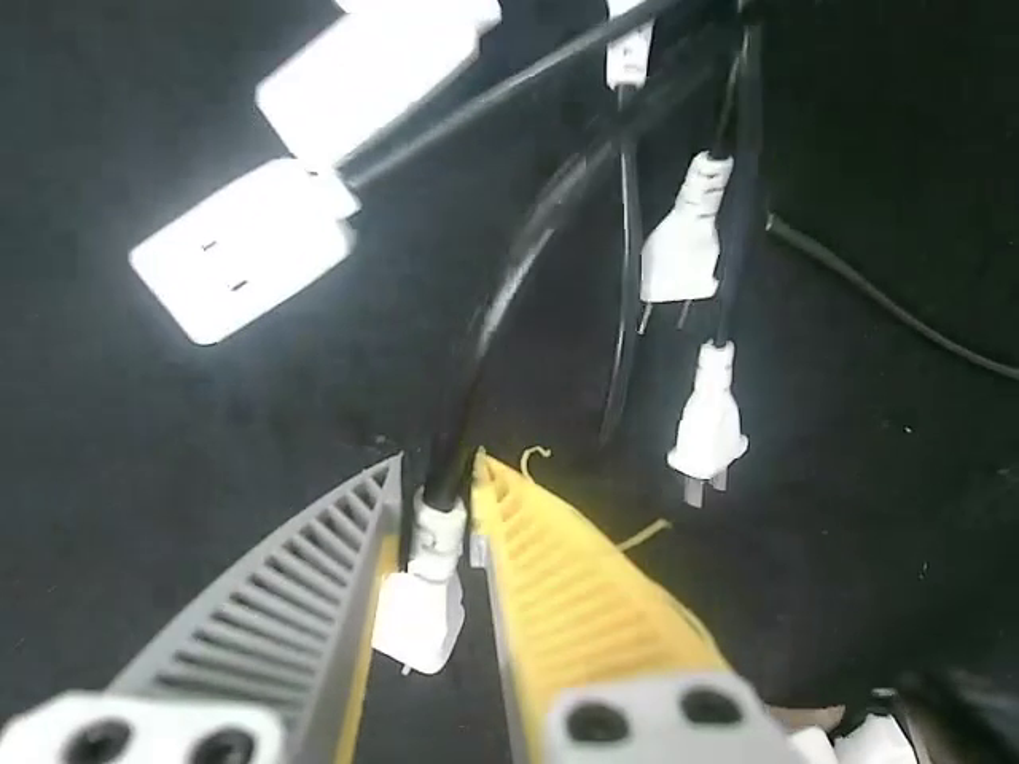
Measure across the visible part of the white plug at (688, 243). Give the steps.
Physical size: about 1.8 cm
Edges: (648, 238), (718, 247)
Size in the image = sqrt((718 - 648)^2 + (247 - 238)^2) = 71 px
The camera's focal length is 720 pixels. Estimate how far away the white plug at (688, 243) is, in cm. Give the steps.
Distance = focal length * physical size / size in the image = 720 * 1.8 / 71 = 18.3 cm
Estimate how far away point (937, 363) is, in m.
0.21
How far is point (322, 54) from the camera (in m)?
0.15
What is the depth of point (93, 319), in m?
0.22
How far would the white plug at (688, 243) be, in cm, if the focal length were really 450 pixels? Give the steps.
Distance = focal length * physical size / size in the image = 450 * 1.8 / 71 = 11.4 cm
